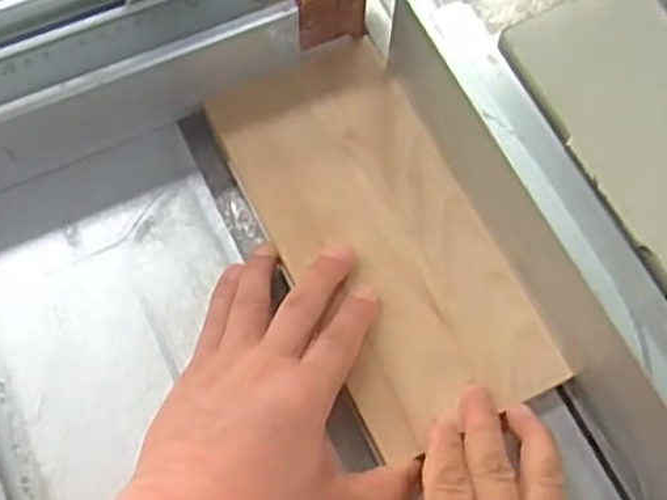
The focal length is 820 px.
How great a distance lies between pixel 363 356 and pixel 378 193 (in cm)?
9.8

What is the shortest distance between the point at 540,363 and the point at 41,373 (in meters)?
0.267

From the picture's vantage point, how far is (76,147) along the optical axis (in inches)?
18.99

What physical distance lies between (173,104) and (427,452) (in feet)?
0.822

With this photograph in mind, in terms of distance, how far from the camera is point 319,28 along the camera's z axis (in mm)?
488

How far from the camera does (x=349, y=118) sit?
19.45 inches

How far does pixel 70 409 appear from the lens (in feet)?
1.435

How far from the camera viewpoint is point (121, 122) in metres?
0.488

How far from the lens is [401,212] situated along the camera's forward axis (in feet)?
1.549

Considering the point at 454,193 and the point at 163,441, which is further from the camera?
the point at 454,193

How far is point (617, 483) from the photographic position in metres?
0.431

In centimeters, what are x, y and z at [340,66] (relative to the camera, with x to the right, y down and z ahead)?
(0.4, -11.3, 50.6)

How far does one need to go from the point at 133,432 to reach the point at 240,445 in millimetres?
80

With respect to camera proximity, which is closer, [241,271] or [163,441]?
[163,441]

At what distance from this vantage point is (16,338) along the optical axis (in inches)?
17.85

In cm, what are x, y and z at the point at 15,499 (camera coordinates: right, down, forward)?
(-16.5, 12.9, 43.2)

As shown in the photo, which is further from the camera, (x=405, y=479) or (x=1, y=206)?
(x=1, y=206)

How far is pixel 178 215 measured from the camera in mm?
481

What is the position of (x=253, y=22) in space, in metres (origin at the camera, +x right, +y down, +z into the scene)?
(-0.045, -0.127, 0.461)

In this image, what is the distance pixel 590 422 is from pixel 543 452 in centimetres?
5.1

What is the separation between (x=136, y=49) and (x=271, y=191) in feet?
0.348
